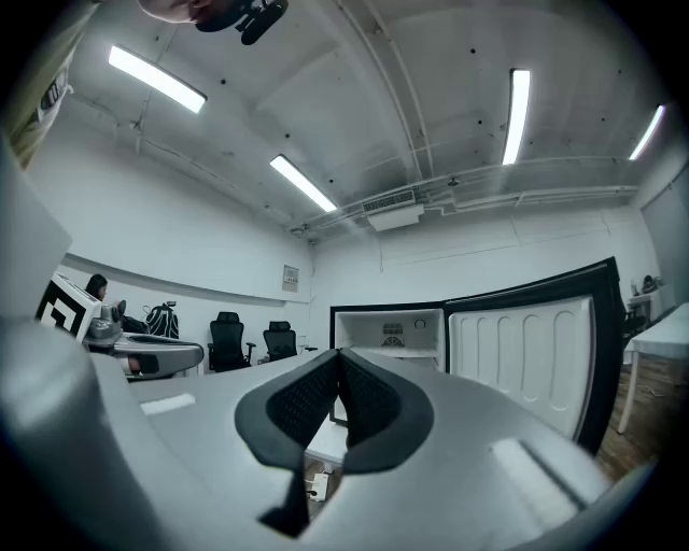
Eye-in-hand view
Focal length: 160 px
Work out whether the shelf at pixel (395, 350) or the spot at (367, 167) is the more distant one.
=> the spot at (367, 167)
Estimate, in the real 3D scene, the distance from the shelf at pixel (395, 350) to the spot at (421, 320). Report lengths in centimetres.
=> 17.7 cm
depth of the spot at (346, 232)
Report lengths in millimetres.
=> 3714 mm
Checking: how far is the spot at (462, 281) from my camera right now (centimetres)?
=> 236.8 cm
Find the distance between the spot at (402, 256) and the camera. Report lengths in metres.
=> 2.974 m
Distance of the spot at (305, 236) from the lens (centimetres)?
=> 388.2 cm
